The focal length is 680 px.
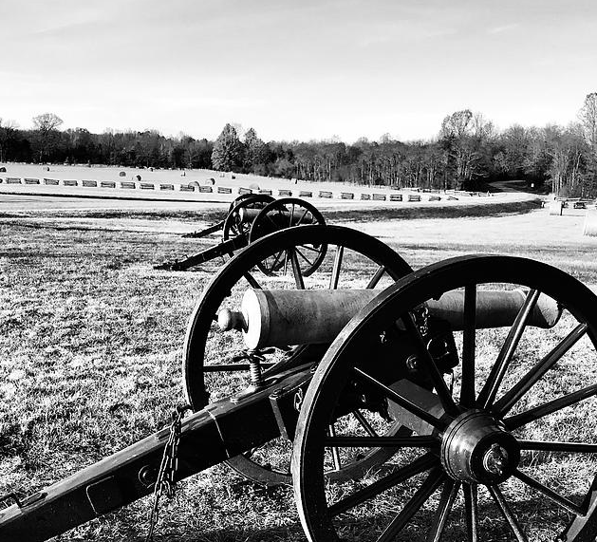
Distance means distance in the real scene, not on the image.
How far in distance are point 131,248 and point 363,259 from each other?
15.6 feet

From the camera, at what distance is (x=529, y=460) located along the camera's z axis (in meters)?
3.72

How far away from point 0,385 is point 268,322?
3252mm

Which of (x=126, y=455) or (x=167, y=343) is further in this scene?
(x=167, y=343)

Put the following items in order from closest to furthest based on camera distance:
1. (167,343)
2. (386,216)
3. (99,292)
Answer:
(167,343)
(99,292)
(386,216)

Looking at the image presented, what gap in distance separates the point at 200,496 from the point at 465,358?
63.6 inches

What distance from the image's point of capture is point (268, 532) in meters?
2.86

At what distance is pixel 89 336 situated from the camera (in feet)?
20.4

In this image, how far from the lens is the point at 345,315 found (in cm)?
239

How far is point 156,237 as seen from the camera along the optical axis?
16916mm

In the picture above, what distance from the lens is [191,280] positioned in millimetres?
9752

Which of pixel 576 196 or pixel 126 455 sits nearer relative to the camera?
pixel 126 455

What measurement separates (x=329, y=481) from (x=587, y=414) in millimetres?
2110

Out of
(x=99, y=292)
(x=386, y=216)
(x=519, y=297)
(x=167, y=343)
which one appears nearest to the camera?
(x=519, y=297)

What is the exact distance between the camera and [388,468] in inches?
142

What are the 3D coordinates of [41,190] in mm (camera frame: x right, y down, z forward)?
(-18067, -5661, 47011)

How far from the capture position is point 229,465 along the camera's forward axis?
332cm

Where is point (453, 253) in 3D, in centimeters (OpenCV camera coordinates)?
(354, -38, 1576)

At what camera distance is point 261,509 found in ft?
10.0

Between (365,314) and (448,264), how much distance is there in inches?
11.7

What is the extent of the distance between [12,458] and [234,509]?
1.33m

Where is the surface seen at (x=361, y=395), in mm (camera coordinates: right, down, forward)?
(223, 444, 2410)

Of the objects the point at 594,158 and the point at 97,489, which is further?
the point at 594,158
